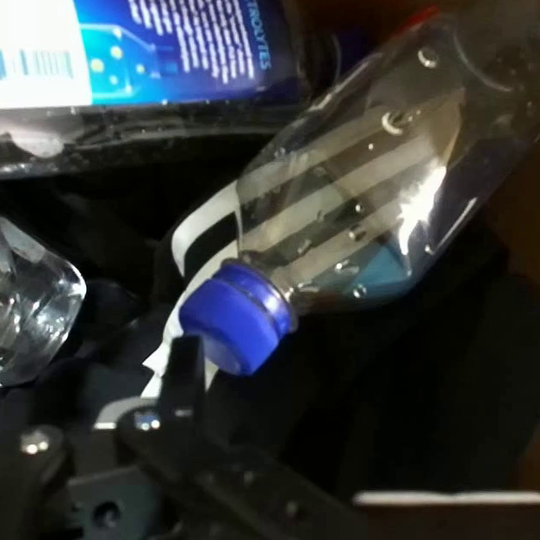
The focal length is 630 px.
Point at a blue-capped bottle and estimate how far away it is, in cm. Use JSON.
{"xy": [370, 181], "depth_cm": 19.0}
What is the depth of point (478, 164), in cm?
20.6
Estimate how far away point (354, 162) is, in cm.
19.1
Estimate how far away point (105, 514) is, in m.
0.11
